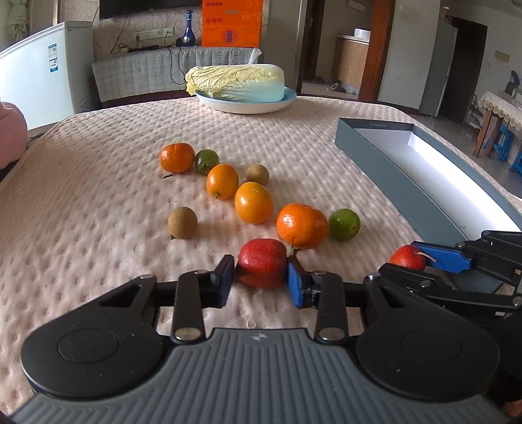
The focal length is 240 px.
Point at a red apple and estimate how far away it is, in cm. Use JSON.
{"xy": [261, 262], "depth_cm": 13.5}
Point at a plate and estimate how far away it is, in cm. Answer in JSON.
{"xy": [243, 108], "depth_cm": 38.9}
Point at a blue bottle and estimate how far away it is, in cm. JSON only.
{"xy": [187, 40], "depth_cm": 149.6}
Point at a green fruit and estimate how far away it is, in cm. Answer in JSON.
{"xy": [343, 222], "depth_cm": 18.9}
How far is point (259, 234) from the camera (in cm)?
19.9
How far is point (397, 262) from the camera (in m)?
0.155
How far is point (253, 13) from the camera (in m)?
1.249
